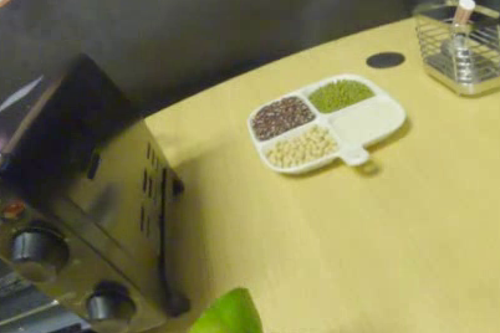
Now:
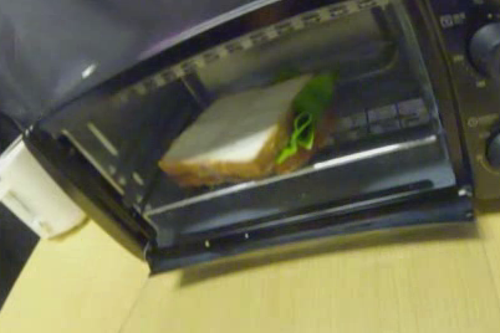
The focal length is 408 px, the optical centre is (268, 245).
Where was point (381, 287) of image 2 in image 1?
out of view
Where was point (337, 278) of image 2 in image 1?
out of view
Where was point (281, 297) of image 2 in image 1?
out of view
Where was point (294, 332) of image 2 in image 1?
out of view
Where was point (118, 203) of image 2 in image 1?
out of view
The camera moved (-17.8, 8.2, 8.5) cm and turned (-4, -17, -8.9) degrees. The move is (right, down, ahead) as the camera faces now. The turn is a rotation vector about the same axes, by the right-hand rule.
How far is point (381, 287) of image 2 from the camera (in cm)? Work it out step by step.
Match in image 1: out of view, so can't triangulate
Estimated depth ≈ 27.0 cm
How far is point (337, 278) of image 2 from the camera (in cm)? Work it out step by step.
Match in image 1: out of view, so can't triangulate
Estimated depth ≈ 28.9 cm
